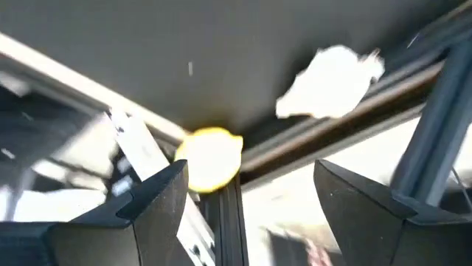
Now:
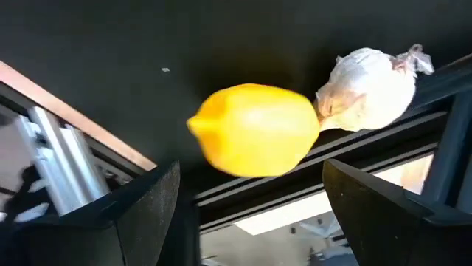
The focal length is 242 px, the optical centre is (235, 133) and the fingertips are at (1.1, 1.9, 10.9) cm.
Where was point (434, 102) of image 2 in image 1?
[426, 57]
